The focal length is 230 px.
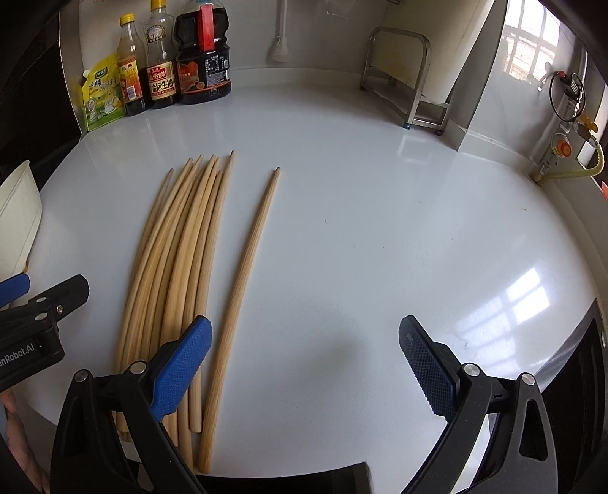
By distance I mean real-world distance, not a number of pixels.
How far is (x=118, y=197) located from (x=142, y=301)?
145mm

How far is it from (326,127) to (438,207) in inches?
6.89

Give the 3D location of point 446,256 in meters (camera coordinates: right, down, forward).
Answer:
(0.117, -0.003, 0.169)

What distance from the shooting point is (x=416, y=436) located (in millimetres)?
95

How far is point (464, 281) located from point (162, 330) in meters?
0.217

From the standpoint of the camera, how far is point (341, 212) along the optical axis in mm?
183

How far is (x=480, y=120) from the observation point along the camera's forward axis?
9.78 inches

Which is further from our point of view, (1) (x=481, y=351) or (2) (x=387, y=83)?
(2) (x=387, y=83)

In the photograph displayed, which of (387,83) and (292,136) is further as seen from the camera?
(387,83)

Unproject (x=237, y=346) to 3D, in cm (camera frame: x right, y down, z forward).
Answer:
(-3.8, 4.9, 12.1)

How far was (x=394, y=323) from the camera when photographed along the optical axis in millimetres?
135

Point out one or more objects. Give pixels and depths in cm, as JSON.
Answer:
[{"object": "metal rack", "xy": [410, 80], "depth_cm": 26.0}]

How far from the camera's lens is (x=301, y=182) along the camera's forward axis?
0.201 meters

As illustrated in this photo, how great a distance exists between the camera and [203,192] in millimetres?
176

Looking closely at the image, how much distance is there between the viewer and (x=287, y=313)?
135 millimetres

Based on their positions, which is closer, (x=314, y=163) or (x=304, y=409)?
(x=304, y=409)

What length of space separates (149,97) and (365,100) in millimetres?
444

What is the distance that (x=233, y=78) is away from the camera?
1.206 ft
